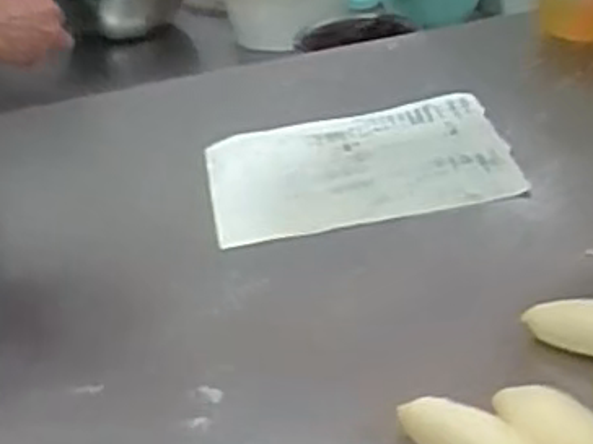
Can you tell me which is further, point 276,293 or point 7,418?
point 276,293

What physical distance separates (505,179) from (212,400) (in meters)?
0.313

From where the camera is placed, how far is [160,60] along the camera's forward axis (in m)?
1.392

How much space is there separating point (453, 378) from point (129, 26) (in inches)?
37.42

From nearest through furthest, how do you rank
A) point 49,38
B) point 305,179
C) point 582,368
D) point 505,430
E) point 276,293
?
point 505,430 → point 582,368 → point 276,293 → point 305,179 → point 49,38

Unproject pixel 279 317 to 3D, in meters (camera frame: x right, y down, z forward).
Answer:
(-0.011, 0.066, 0.685)

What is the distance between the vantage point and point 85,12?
1439 millimetres

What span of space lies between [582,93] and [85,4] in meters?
0.786

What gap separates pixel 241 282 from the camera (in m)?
0.719

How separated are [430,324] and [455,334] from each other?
0.89 inches

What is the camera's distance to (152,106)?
1.036m

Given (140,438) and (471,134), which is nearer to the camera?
(140,438)

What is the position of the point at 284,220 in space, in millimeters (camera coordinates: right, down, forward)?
(-9, -1, 765)

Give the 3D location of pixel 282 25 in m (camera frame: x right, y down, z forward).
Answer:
(-0.019, -0.268, 1.338)

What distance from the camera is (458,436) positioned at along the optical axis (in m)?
0.524

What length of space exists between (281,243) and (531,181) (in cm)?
20.8

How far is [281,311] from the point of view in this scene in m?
0.691

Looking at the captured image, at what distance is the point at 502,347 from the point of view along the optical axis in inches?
24.65

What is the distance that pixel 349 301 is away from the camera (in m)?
0.689

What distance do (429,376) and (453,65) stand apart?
1.460 feet

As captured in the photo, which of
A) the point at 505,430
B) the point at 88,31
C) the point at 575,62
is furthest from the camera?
the point at 88,31

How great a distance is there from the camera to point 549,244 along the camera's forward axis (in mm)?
711

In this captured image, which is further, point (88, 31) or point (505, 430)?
point (88, 31)
